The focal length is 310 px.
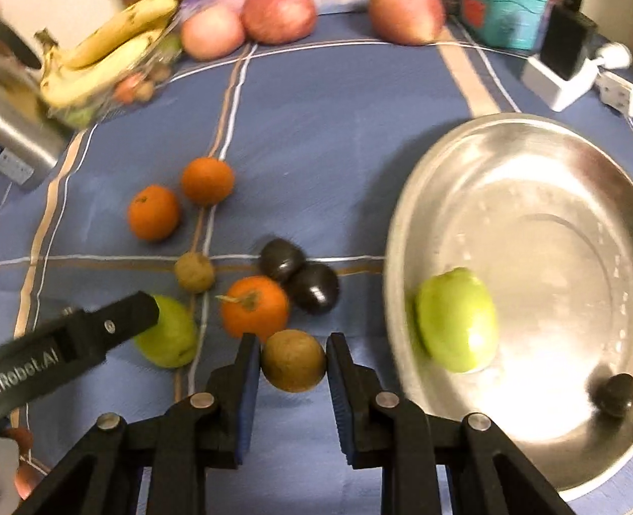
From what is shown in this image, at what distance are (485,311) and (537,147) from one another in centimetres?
13.4

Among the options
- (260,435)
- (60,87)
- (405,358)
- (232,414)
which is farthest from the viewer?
(60,87)

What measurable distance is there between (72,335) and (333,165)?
0.178m

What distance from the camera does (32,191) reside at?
278mm

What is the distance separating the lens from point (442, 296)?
0.436 feet

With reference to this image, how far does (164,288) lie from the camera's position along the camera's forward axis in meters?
0.191

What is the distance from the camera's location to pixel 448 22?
0.841 ft

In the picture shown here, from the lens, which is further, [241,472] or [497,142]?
[497,142]

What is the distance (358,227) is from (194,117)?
0.187m

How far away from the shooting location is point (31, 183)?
27.0 cm

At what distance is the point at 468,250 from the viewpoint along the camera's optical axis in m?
0.169

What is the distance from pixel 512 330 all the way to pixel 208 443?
0.539ft

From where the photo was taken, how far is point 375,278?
6.76 inches

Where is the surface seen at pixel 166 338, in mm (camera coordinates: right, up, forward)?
(-80, -44, 148)

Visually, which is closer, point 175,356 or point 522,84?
point 175,356

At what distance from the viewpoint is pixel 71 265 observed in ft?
0.703

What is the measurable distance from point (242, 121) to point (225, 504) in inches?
10.96

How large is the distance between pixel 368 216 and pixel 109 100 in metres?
0.328

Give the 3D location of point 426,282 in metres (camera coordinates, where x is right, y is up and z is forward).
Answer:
(0.055, -0.012, 0.146)

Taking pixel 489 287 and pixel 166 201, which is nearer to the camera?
pixel 489 287

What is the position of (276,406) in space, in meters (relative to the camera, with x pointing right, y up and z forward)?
(-0.021, -0.082, 0.155)

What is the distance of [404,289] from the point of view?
0.139 metres

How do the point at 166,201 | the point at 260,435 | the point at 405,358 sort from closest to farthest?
the point at 405,358
the point at 260,435
the point at 166,201
